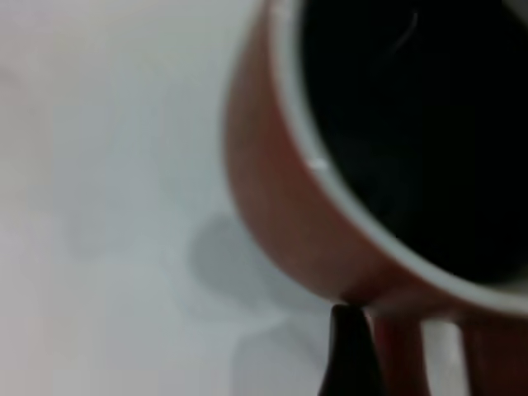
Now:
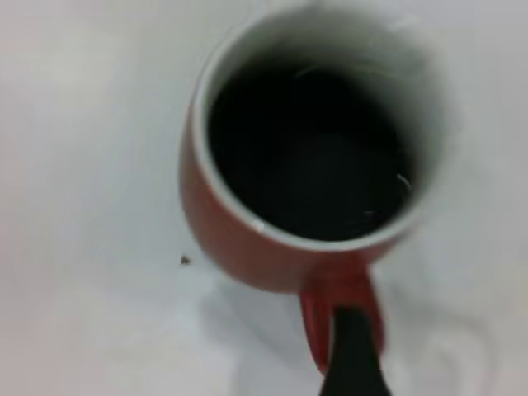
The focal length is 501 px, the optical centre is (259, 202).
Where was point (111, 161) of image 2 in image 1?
out of view
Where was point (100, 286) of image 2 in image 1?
out of view
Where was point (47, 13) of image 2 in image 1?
out of view
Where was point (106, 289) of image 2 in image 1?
out of view
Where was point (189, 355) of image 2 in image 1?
out of view
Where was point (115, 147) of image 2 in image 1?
out of view
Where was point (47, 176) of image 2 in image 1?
out of view
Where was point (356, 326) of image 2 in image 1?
on the gripper
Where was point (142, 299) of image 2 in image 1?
out of view
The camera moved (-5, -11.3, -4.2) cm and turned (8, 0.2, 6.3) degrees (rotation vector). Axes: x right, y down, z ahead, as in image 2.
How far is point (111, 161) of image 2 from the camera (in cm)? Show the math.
Same point in image 1: out of view, so can't triangulate
Depth by eye ~ 22.8 cm
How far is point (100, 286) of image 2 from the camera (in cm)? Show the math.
Same point in image 1: out of view, so can't triangulate
Depth by eye ~ 21.7 cm
